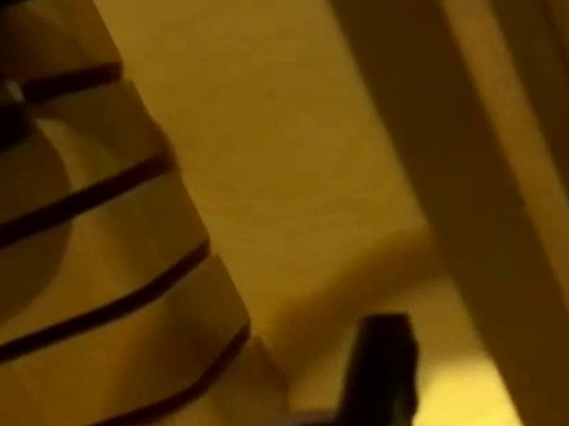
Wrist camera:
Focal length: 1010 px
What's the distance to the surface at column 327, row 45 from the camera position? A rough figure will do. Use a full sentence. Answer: The z-distance from the camera to the surface at column 327, row 45 is 10 in.
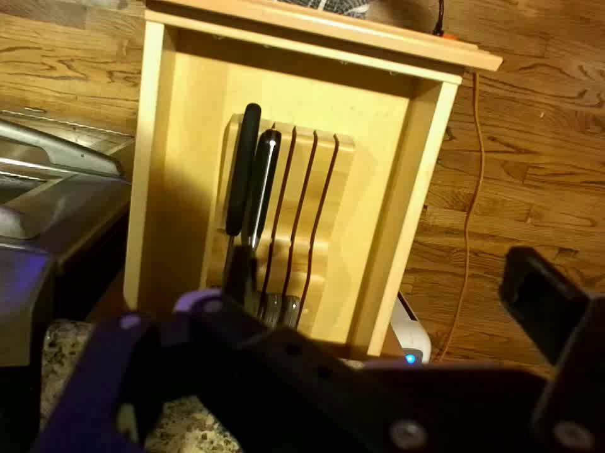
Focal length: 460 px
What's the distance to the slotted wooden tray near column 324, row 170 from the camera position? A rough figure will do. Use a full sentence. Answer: The z-distance from the camera to the slotted wooden tray near column 324, row 170 is 19 in.
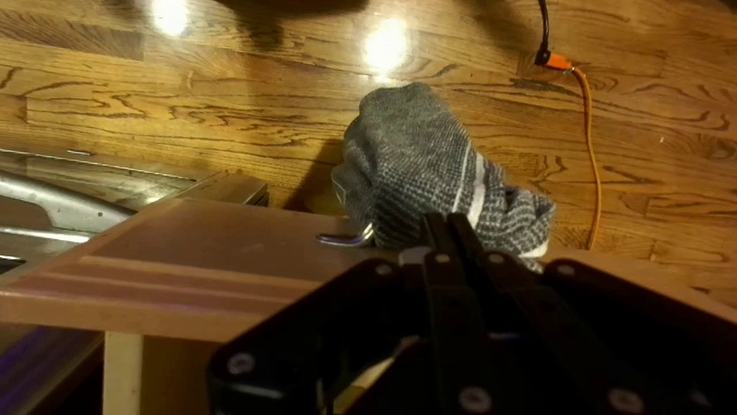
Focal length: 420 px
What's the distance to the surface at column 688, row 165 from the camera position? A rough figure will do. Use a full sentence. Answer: The z-distance from the camera to the surface at column 688, row 165 is 43 in.
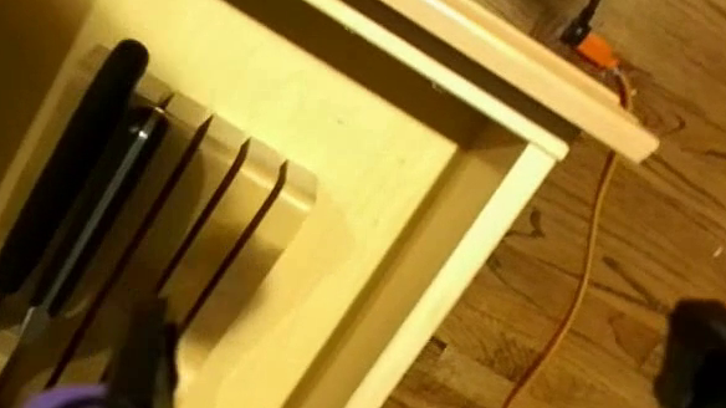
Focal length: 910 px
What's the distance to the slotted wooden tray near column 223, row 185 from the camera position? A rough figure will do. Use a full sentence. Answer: The z-distance from the camera to the slotted wooden tray near column 223, row 185 is 17 in.
